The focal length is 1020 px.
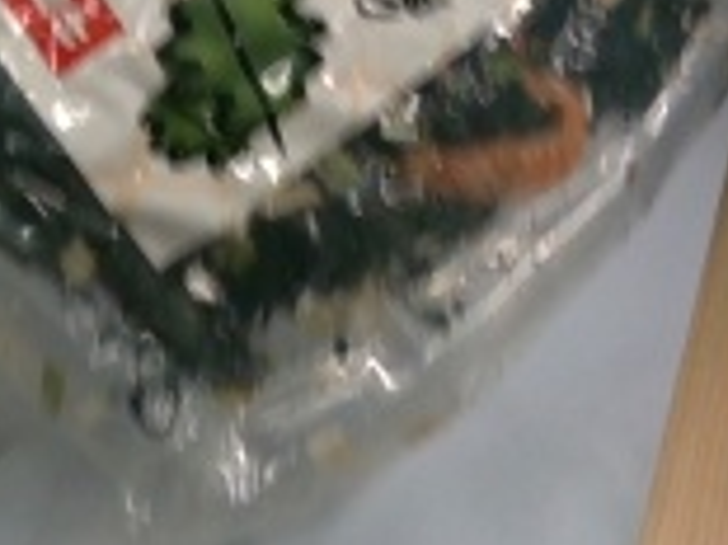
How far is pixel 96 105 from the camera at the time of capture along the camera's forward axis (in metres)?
0.154

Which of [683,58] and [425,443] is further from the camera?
[425,443]

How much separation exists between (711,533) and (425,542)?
8.3 cm

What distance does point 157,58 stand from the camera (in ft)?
0.515

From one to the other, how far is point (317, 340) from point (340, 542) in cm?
5.4

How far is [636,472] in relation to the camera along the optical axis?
0.242m

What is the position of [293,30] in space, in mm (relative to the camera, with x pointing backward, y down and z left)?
(-164, -39, 12)

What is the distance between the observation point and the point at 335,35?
167 mm

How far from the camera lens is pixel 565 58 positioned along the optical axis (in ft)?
0.617

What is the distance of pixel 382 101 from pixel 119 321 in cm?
5.7

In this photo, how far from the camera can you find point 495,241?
0.630 ft

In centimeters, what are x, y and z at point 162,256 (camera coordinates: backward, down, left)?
(-16.2, -0.3, 3.3)

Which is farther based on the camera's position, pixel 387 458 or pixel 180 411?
pixel 387 458

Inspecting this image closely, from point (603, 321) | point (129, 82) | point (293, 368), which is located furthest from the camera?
point (603, 321)

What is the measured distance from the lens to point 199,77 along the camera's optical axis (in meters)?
0.159

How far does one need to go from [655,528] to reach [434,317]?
10.1 cm

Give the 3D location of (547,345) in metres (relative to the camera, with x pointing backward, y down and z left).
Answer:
(-0.261, 0.018, -0.044)

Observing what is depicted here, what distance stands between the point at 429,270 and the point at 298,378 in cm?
3.1

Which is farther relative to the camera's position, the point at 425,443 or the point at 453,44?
the point at 425,443

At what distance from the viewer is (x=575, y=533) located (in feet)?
0.746

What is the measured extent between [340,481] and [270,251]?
7.1 centimetres

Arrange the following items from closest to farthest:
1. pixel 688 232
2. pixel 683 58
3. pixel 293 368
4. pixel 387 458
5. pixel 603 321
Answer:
1. pixel 293 368
2. pixel 683 58
3. pixel 387 458
4. pixel 603 321
5. pixel 688 232

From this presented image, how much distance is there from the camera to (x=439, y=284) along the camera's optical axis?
189mm
